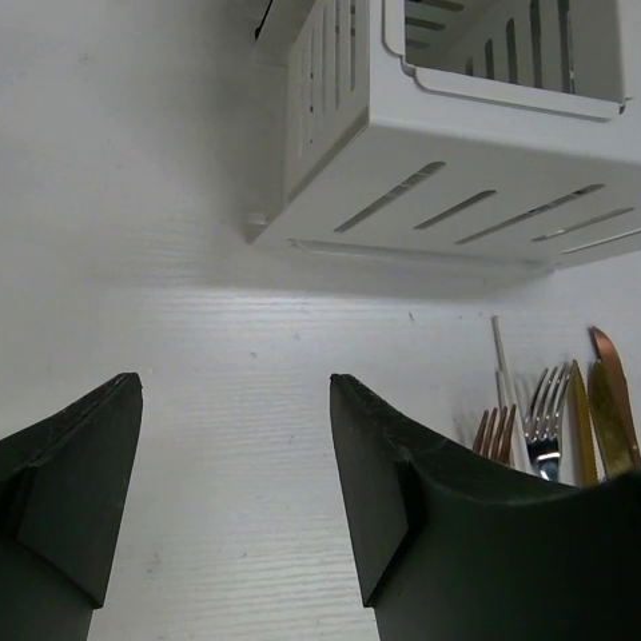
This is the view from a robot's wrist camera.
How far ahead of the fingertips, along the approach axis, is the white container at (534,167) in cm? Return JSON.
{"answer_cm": 5.8}
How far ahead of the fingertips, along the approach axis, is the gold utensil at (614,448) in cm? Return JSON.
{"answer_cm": 5.4}
